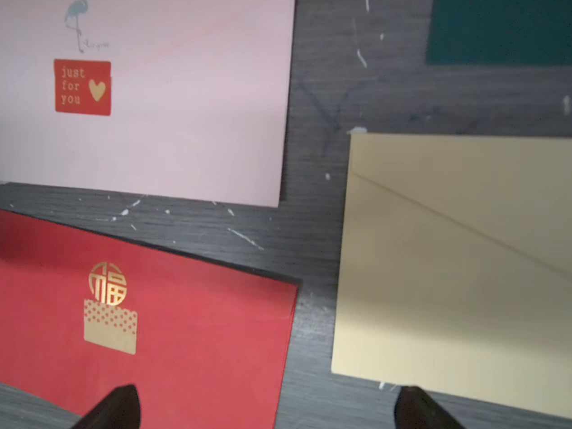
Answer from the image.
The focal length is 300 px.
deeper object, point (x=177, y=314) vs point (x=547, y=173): point (x=177, y=314)
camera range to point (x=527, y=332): 5 inches
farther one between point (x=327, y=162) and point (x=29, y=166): point (x=29, y=166)
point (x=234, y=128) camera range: 6 inches
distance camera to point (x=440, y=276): 6 inches
